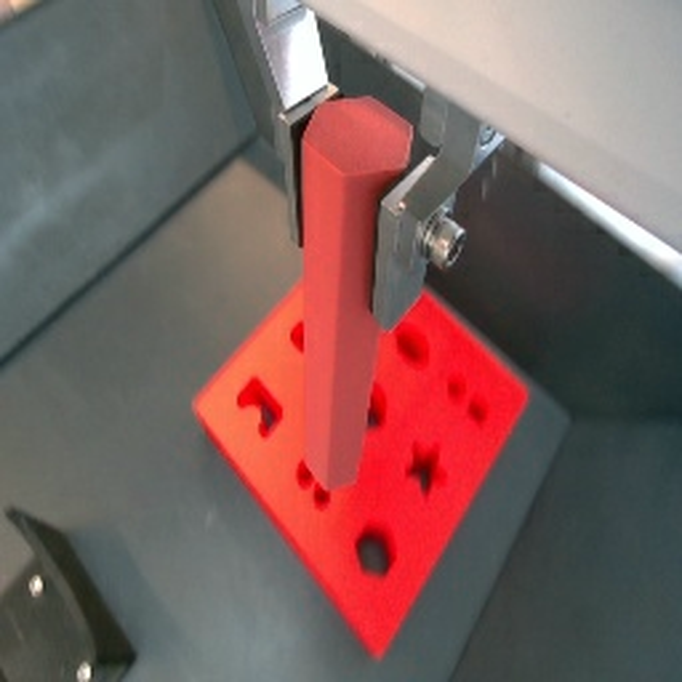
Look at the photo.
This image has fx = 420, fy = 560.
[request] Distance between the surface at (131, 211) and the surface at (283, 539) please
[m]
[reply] approximately 0.350 metres
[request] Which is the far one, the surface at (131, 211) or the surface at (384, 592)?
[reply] the surface at (131, 211)
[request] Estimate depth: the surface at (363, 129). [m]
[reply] approximately 0.128 metres
